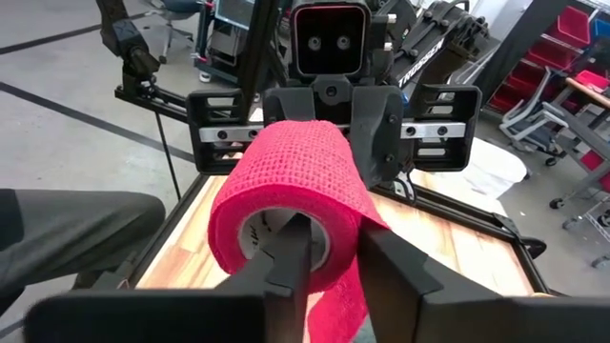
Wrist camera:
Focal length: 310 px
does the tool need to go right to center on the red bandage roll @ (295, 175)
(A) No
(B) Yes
(A) No
